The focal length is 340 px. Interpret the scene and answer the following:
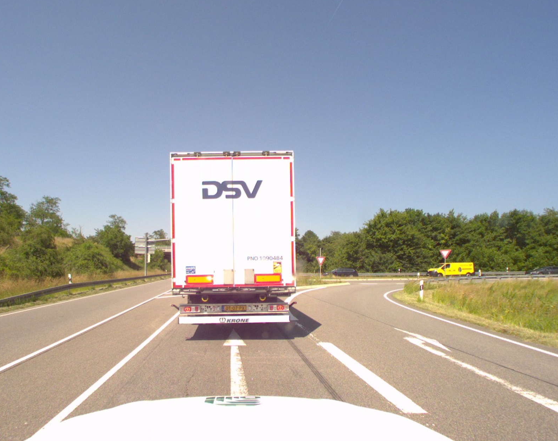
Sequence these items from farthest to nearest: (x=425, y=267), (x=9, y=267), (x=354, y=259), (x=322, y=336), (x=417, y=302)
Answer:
1. (x=354, y=259)
2. (x=425, y=267)
3. (x=9, y=267)
4. (x=417, y=302)
5. (x=322, y=336)

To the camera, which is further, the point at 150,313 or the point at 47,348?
the point at 150,313

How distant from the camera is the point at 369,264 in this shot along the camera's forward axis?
179 feet

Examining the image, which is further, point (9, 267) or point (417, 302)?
point (9, 267)

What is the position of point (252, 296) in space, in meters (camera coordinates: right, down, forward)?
(-0.74, 1.99, 8.87)

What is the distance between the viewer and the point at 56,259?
86.1 ft

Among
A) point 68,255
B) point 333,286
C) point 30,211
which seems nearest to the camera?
point 333,286

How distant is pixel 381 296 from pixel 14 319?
57.1ft

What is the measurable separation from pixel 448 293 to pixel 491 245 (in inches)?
1734

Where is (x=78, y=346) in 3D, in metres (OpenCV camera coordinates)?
(-4.01, 2.45, 6.03)

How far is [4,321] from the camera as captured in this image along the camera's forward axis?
9110 millimetres

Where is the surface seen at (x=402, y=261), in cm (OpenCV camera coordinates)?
(1779, 625, 5357)

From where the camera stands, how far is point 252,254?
735 cm

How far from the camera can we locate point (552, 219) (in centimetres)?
6010

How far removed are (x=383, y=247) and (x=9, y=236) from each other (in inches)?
1893

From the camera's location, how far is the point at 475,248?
54150 millimetres

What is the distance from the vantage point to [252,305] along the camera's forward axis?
928cm

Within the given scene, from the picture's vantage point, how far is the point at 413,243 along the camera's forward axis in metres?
53.4

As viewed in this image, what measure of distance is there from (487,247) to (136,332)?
5766 cm

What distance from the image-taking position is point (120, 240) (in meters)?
66.8

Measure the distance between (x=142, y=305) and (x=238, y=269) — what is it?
8121 mm

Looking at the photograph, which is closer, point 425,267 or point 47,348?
point 47,348

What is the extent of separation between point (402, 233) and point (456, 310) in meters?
42.0
